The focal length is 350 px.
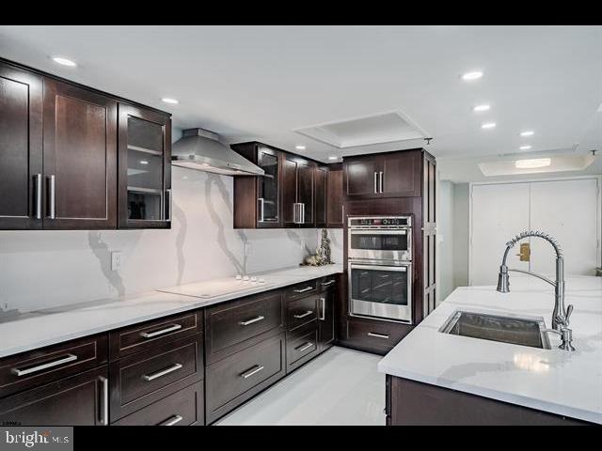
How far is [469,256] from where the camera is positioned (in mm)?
6453

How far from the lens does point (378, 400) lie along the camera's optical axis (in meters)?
2.81

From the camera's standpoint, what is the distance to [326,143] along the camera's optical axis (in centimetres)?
337

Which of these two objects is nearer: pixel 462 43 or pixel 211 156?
pixel 462 43

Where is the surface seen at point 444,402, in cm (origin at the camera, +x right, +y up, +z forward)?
(50, -62, 122)

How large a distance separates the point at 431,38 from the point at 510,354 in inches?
52.2

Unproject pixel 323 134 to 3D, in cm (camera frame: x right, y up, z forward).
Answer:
(21, 85, 327)

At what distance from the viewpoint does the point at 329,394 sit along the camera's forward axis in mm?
2920

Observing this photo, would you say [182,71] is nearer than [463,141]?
Yes

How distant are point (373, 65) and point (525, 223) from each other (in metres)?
5.51

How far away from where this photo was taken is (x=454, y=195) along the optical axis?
6.67 metres

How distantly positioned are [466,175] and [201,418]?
5.11 meters

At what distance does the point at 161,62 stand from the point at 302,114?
1044mm

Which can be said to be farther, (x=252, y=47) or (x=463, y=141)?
(x=463, y=141)

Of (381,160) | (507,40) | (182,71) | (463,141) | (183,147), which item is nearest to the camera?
(507,40)

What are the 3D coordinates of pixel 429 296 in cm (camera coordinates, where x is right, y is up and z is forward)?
(147, -81, 400)

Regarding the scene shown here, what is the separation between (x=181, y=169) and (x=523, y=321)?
2.66 meters

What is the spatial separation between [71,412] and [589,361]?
88.3 inches

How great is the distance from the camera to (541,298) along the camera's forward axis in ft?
8.18

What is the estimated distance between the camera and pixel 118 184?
6.96 ft

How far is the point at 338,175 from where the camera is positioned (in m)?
4.48

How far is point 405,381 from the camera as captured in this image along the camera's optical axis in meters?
1.30

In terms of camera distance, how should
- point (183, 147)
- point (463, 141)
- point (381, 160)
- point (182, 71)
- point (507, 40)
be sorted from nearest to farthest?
point (507, 40)
point (182, 71)
point (183, 147)
point (463, 141)
point (381, 160)
